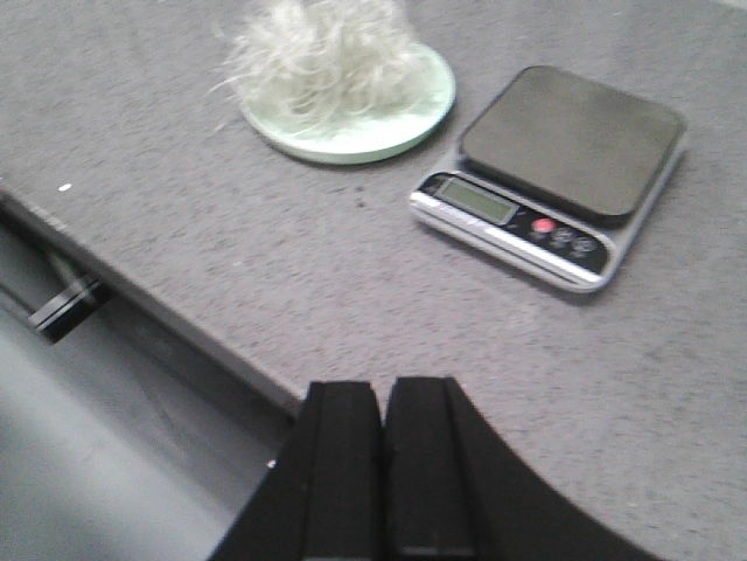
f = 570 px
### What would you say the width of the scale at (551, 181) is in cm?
14.1

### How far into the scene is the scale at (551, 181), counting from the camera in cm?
40.4

